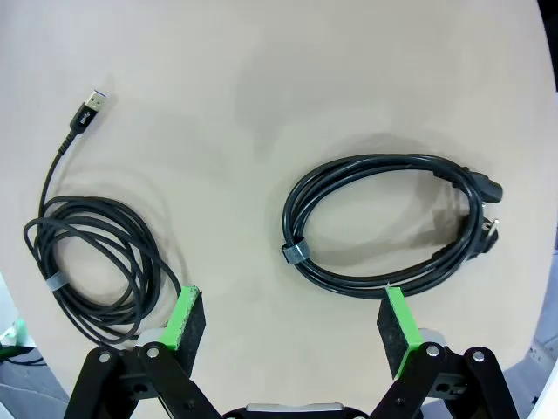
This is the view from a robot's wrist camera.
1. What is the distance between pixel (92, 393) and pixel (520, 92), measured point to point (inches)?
13.5 in
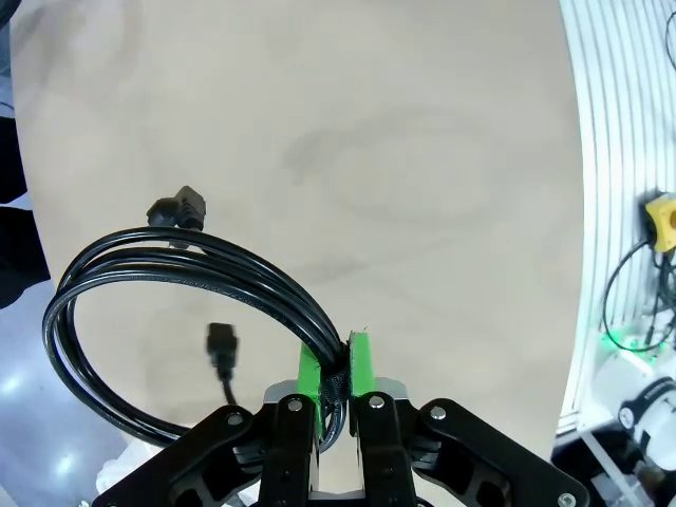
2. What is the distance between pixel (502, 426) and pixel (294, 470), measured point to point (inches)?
17.7 in
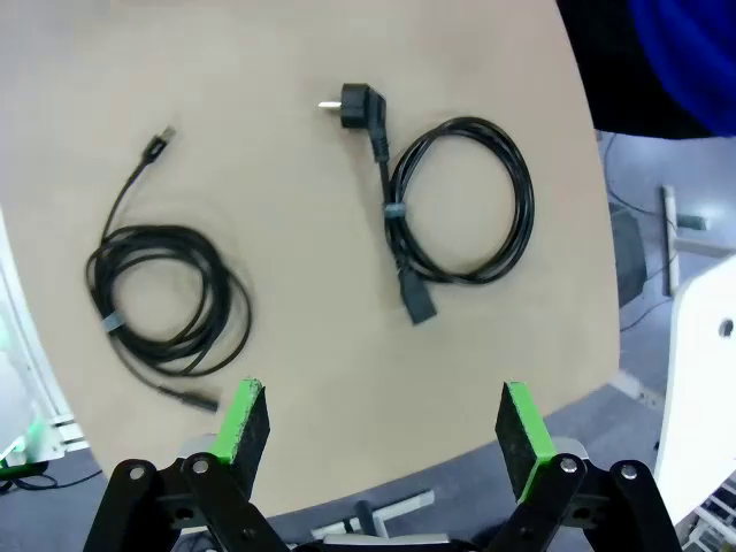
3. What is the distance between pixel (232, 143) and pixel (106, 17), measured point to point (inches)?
7.3 in
